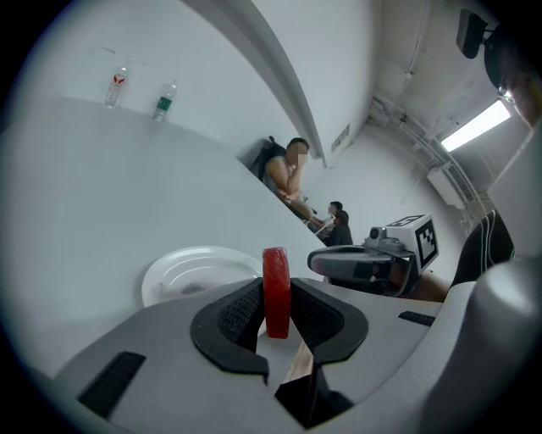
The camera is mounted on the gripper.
(1) closer to camera: the point at x=310, y=150 or the point at x=263, y=100?
Solution: I'd say the point at x=263, y=100.
(2) Along the camera's optical axis, how much farther is the point at x=350, y=177 than the point at x=271, y=267? Answer in metres. Round it.
Solution: 2.43 m farther.
(3) Give me the range from the camera to the point at x=305, y=98. Answer in metres. Round it.
Solution: It's roughly 0.83 m from the lens.
(4) how far apart the point at x=310, y=150 and the point at x=373, y=140
Answer in metres. Round it.
Solution: It comes to 1.81 m.
(5) How distant is the point at x=179, y=198 from the point at x=305, y=98? Answer in metres. Round it.
Solution: ~1.22 m
(6) Estimate the distance between the camera and the point at x=179, y=198. Answer in metres. Round it.
Solution: Around 0.20 m.
(7) For this image, determine the depth of the point at x=373, y=140. Answer in metres. Round it.
Solution: Estimated at 2.20 m.
